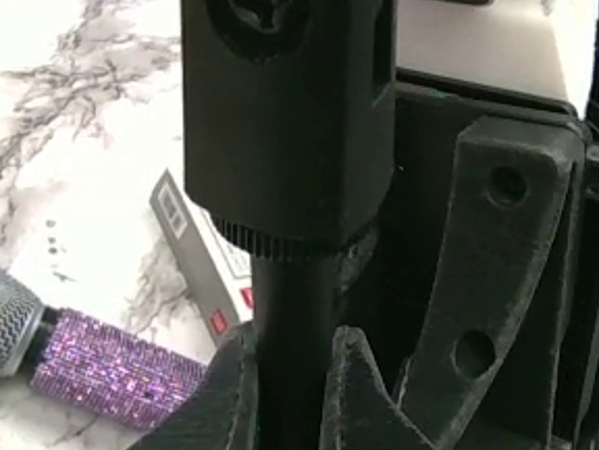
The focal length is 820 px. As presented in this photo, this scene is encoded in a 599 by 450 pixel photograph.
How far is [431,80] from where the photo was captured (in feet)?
0.56

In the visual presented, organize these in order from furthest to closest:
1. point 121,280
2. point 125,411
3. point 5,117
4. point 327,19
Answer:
point 5,117, point 121,280, point 125,411, point 327,19

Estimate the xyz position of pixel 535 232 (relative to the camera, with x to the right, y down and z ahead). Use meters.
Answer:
(0.044, 0.001, 0.148)

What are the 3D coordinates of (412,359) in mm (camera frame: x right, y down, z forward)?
(23, 27, 163)

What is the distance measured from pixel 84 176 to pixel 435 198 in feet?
1.19

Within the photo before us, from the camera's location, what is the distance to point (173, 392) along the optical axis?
386mm

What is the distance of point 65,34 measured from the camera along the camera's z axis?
1.858 ft

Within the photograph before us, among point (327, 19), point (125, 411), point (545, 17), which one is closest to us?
point (327, 19)

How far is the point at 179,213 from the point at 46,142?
95 mm

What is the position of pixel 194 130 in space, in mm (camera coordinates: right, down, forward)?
(-12, -11, 93)

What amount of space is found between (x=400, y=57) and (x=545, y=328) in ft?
0.21

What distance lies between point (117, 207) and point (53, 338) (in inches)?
5.30

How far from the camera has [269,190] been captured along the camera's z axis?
93 mm

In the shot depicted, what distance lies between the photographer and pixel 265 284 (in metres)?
0.11

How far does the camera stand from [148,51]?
1.956ft

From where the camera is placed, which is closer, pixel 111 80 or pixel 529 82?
pixel 529 82

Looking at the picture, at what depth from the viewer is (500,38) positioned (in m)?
0.16

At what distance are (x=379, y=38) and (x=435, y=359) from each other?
0.286ft

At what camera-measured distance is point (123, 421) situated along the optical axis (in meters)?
0.39

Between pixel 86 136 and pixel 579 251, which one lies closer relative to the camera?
pixel 579 251

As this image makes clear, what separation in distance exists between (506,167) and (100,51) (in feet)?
1.54

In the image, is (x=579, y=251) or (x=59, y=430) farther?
(x=59, y=430)

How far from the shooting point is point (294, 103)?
0.287 feet
